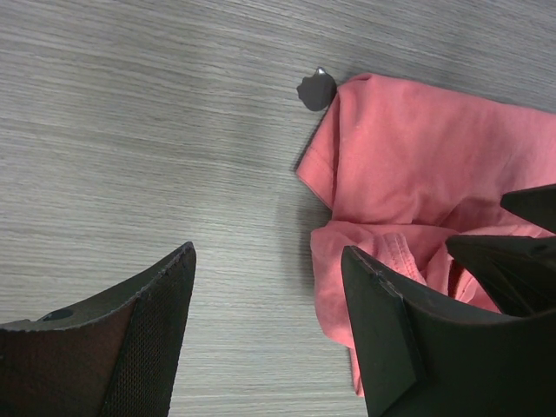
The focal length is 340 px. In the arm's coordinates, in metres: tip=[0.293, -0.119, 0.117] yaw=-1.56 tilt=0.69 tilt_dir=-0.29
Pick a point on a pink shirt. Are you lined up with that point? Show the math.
Pink shirt: pixel (412, 162)
Where the gripper would land if lowered straight down: (238, 204)
Offset right in the picture ≈ 0.124 m
Offset up in the picture ≈ 0.030 m
Picture right, in the arm's axes = (cos(yaw), sin(yaw)) = (cos(-1.56), sin(-1.56)) = (0.011, -1.000)
Picture up, in the arm's axes = (-sin(yaw), cos(yaw)) = (1.000, 0.011)
Move = offset right × picture right + offset up × picture up = 0.124 × (0.011, -1.000) + 0.030 × (1.000, 0.011) = (0.031, -0.124) m
Target = tip + move = (0.293, -0.119) + (0.031, -0.124) = (0.324, -0.243) m
Distance to move = √(0.031² + (-0.124)²) = 0.128 m
Lined up (within 0.02 m)? 0.128 ≥ 0.02, so no
